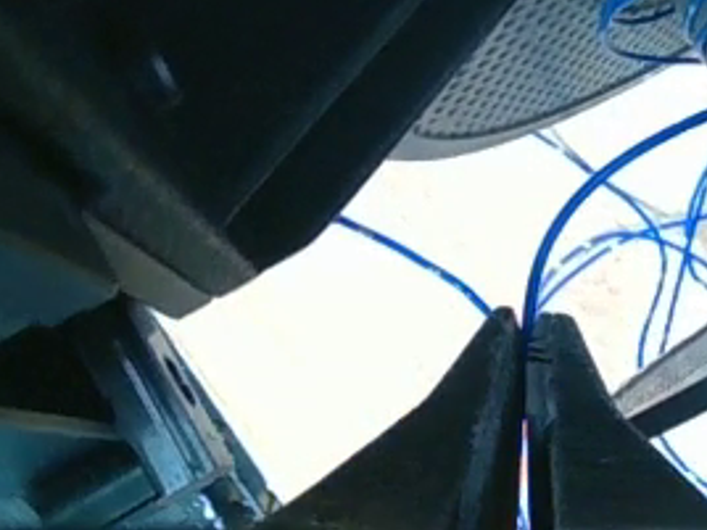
Give the depth of the spot at (122,185) relative to the camera.
A) 0.039 m B) 0.084 m C) 0.181 m

B)

Give the depth of the spot at (491,69) relative to the camera.
A) 0.183 m B) 0.094 m

A)

Give the depth of the spot at (352,383) relative to the camera.
A) 1.771 m B) 0.848 m C) 0.406 m D) 3.696 m

C)

Give the depth of the spot at (415,75) relative to the camera.
A) 0.130 m B) 0.265 m

A)

Give the depth of the spot at (320,17) relative to the camera.
A) 0.025 m B) 0.066 m C) 0.040 m D) 0.108 m

D)

